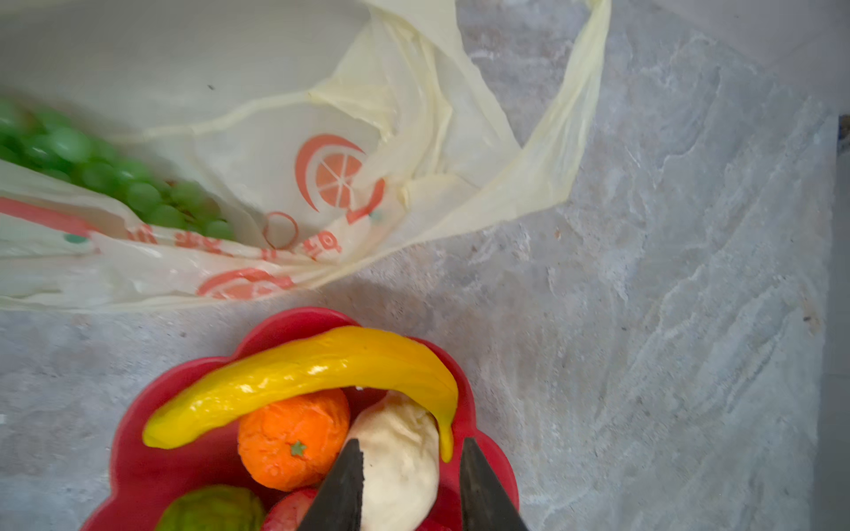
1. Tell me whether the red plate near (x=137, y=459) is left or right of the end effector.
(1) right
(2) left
(2) left
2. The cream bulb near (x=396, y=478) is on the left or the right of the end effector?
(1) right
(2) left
(2) left
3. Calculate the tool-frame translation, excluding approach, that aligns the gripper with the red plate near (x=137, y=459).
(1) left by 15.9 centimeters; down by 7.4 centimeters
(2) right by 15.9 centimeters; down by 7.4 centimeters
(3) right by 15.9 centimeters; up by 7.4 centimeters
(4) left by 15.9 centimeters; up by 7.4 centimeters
(1) left by 15.9 centimeters; down by 7.4 centimeters
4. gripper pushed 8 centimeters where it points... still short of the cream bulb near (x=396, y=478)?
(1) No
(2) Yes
(1) No
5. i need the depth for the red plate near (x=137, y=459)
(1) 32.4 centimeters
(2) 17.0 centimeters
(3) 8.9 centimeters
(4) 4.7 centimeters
(2) 17.0 centimeters
